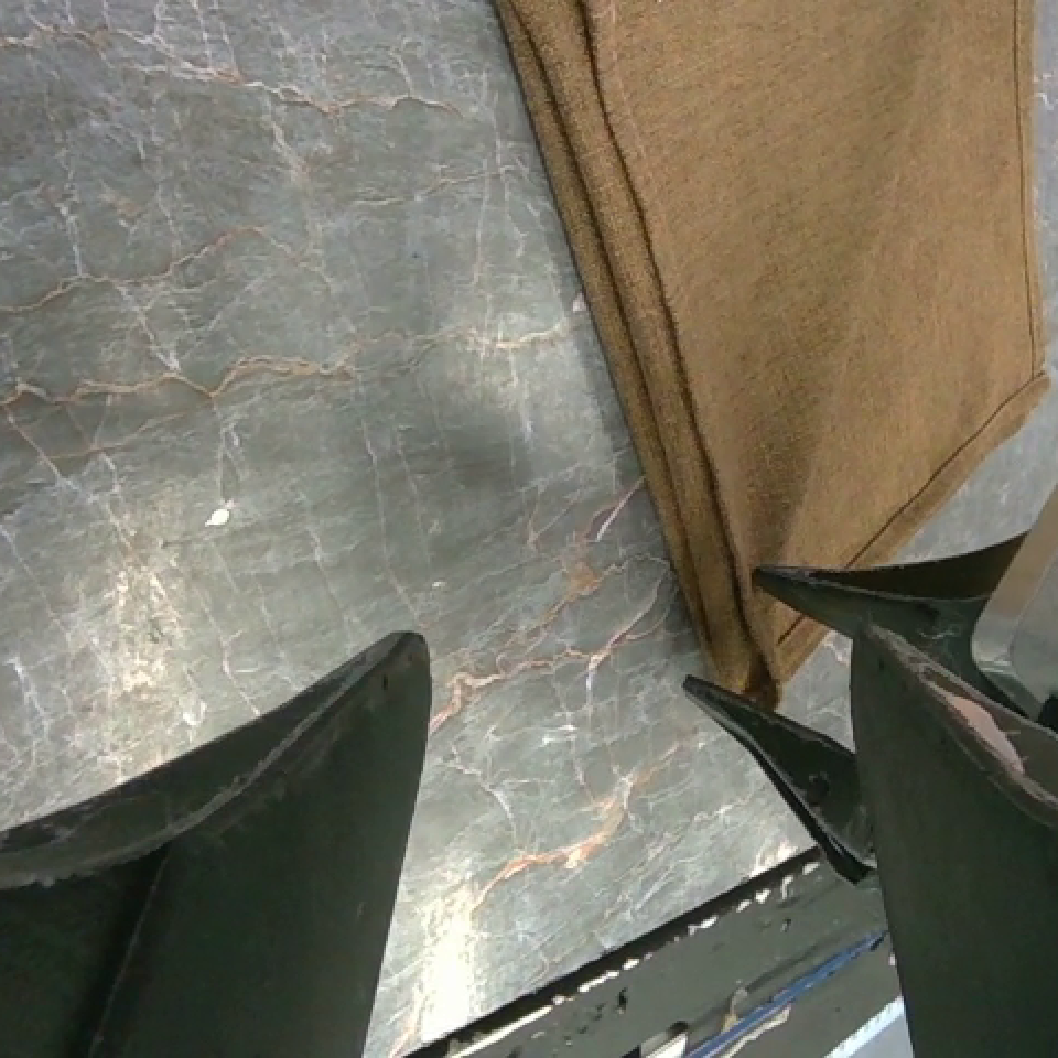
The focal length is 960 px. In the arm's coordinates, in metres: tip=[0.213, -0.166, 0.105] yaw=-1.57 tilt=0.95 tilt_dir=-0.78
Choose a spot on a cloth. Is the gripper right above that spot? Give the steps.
Cloth: pixel (785, 142)
Where the gripper would land: (335, 535)
Gap right in the picture: about 0.157 m
Gap up in the picture: about 0.096 m
Picture right, in the arm's axes = (cos(yaw), sin(yaw)) = (cos(-1.57), sin(-1.57)) = (0.001, -1.000)
Picture up, in the arm's axes = (-sin(yaw), cos(yaw)) = (1.000, 0.001)
Move = gap right * picture right + gap up * picture up = 0.157 * (0.001, -1.000) + 0.096 * (1.000, 0.001) = (0.096, -0.157) m
New position = tip + move = (0.213, -0.166) + (0.096, -0.157) = (0.309, -0.323) m
Length of the move = sqrt(0.096^2 + (-0.157)^2) = 0.184 m
Lined up (within 0.02 m)? 0.184 >= 0.02, so no
